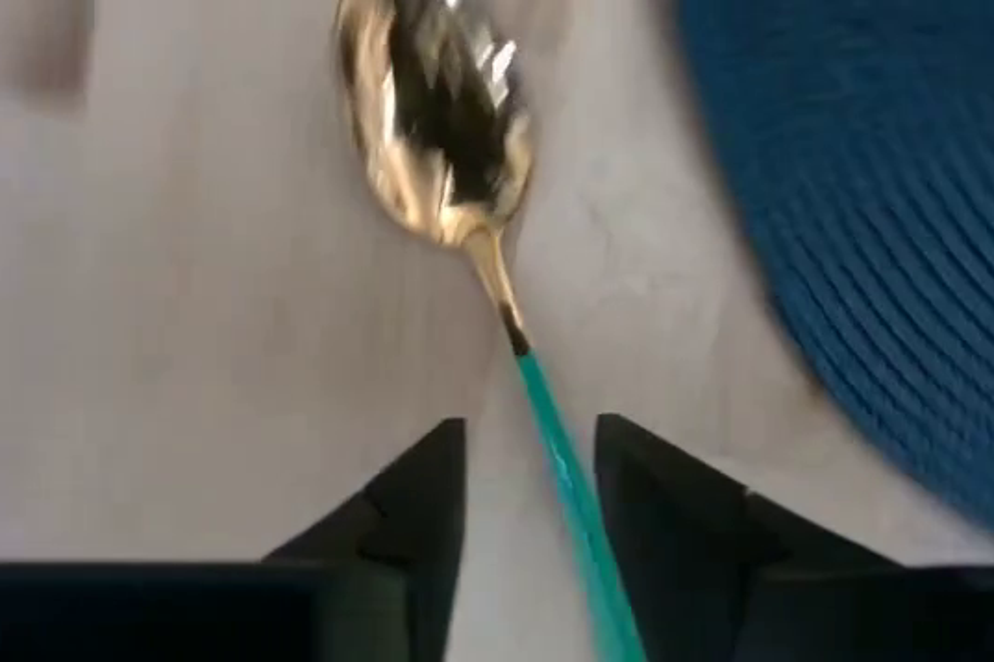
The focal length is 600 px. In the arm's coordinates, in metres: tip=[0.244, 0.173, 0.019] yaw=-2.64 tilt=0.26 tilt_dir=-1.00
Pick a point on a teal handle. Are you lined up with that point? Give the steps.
Teal handle: pixel (559, 444)
Going straight down, the gripper lands at: (520, 408)
Offset right in the picture ≈ 0.009 m
Offset up in the picture ≈ -0.008 m
Picture right, in the arm's axes = (cos(yaw), sin(yaw)) = (cos(-2.64), sin(-2.64)) = (-0.877, -0.481)
Picture up, in the arm's axes = (-sin(yaw), cos(yaw)) = (0.481, -0.877)
Move = offset right × picture right + offset up × picture up = 0.009 × (-0.877, -0.481) + (-0.008) × (0.481, -0.877) = (-0.012, 0.003) m
Goal = tip + move = (0.244, 0.173) + (-0.012, 0.003) = (0.232, 0.176) m
Distance to move = √((-0.012)² + 0.003²) = 0.012 m
Lined up (within 0.02 m)? 0.012 < 0.02, so yes
